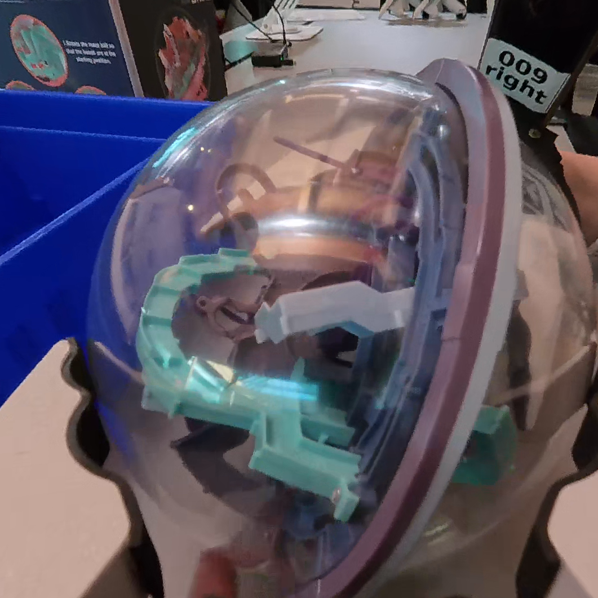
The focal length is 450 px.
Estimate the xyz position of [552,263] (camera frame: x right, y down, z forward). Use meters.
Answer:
(0.059, -0.008, 0.102)

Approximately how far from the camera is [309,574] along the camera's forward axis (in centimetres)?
9.4

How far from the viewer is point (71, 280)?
0.686 ft

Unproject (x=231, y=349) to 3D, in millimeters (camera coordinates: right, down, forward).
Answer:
(-15, 12, 104)

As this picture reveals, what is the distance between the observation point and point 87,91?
483mm

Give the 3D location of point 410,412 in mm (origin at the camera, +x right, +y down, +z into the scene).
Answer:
(22, 22, 84)

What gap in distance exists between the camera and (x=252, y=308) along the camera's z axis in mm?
105

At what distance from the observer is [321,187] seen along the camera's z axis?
11.3 centimetres

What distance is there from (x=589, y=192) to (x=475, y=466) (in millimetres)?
264

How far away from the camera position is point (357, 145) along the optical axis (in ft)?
0.380

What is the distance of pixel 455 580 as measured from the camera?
6.26 inches

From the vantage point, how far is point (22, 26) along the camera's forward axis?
1.541 ft

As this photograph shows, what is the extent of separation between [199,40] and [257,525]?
0.557 m

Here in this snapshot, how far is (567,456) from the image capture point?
200mm
